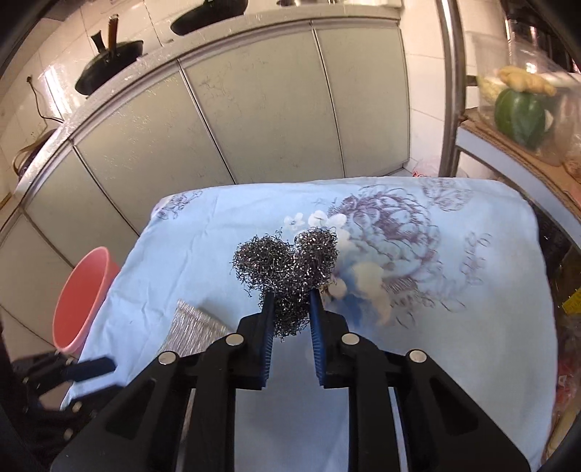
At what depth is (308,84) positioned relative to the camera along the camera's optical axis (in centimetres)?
56.2

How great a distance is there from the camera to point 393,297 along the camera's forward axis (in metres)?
0.156

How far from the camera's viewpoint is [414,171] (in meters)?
0.733

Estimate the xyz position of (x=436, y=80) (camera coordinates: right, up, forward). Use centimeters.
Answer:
(51.8, 56.9, 51.3)

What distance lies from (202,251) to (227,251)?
0.113 feet

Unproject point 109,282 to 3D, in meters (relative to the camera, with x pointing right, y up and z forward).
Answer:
(-0.276, -0.065, 0.252)

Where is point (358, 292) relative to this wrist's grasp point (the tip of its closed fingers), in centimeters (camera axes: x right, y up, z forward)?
(5.1, -0.5, 3.7)

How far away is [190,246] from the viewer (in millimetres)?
252

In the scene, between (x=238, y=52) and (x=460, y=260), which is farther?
(x=238, y=52)

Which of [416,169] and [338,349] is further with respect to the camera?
[416,169]

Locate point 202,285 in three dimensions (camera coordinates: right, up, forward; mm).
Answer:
(-89, -46, 210)

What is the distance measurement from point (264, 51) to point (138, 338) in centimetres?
69.1

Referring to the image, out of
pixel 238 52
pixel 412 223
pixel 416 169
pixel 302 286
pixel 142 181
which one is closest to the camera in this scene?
pixel 302 286

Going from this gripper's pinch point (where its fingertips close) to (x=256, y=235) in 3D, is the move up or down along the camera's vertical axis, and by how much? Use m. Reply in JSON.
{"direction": "up", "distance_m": 0.041}

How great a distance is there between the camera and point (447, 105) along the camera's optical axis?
9.79 inches

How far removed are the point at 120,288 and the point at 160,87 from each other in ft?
1.693

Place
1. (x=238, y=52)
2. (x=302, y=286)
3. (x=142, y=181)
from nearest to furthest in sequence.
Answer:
(x=302, y=286) < (x=238, y=52) < (x=142, y=181)

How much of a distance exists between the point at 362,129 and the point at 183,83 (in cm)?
62.8

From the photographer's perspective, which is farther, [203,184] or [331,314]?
[203,184]

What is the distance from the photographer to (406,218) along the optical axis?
193 millimetres

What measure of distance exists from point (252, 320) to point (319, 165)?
2.484 ft

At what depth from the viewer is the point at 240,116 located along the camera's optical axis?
56.6 centimetres

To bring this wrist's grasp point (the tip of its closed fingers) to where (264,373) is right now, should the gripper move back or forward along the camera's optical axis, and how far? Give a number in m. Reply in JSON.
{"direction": "back", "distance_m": 0.060}

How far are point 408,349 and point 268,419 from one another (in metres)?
0.110

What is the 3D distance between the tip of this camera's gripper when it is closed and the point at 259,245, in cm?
4.1

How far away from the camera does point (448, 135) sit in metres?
0.284

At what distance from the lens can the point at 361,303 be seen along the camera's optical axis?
16.0 centimetres
